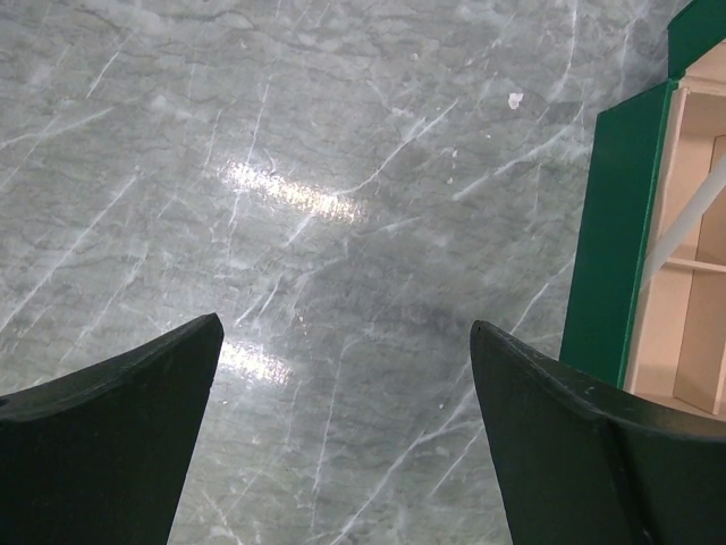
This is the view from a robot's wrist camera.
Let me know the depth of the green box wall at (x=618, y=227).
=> About 9.1in
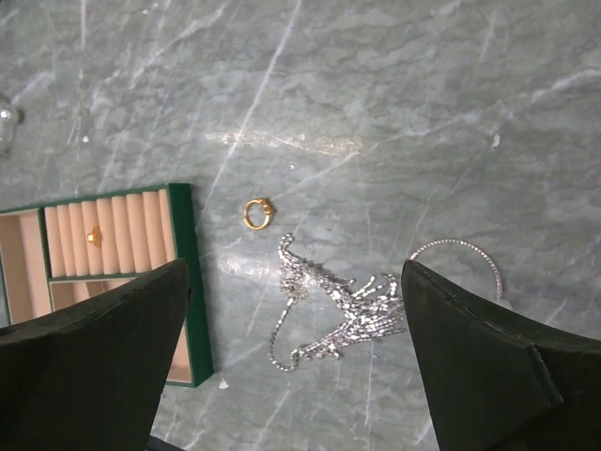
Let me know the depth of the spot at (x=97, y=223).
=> About 12.0in
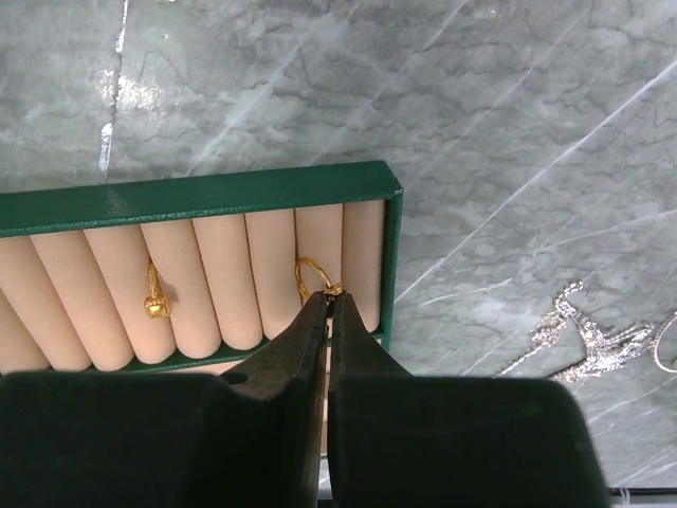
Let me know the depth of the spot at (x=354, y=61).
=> About 5.1in
